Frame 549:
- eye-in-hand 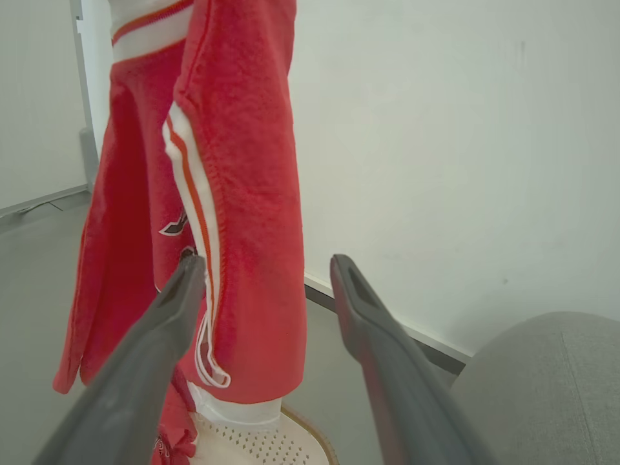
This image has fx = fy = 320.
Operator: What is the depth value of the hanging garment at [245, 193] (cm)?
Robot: 15 centimetres
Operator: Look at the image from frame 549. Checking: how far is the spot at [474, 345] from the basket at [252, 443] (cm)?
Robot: 47 centimetres
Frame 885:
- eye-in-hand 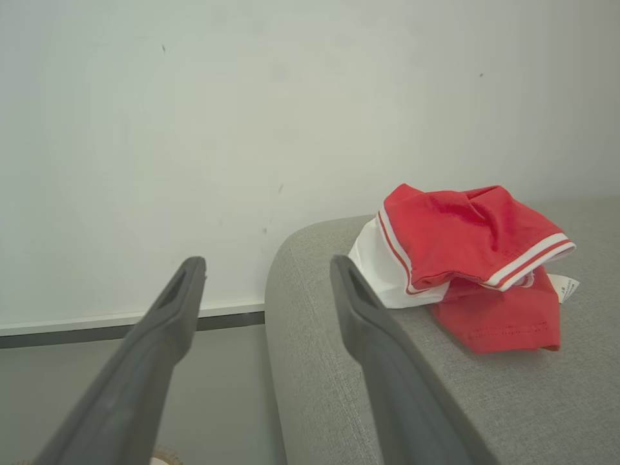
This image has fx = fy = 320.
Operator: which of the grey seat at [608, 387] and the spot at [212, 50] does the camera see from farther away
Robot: the spot at [212, 50]
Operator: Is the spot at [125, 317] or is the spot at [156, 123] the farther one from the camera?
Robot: the spot at [125, 317]
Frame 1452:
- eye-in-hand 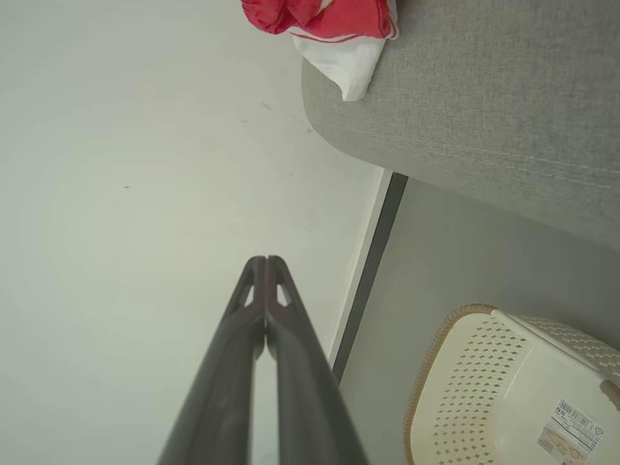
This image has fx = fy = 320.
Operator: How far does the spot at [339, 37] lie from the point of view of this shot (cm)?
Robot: 25 centimetres
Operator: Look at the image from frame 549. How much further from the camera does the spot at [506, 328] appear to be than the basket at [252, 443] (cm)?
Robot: 16 centimetres
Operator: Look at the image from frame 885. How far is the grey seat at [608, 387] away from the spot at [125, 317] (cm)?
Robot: 77 centimetres
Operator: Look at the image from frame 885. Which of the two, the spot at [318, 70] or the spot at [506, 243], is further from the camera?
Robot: the spot at [318, 70]
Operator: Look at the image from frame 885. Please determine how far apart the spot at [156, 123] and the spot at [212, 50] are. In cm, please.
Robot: 15 centimetres
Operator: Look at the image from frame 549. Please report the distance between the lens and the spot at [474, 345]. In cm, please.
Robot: 64 centimetres
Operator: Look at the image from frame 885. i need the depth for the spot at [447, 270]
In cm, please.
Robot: 25 centimetres
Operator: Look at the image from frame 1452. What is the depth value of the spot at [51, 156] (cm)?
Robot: 53 centimetres
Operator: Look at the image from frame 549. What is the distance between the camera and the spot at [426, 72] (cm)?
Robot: 52 centimetres
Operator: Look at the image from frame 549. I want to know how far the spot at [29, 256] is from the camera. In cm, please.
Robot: 71 centimetres
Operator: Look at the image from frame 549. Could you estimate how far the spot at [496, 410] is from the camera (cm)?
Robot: 37 centimetres
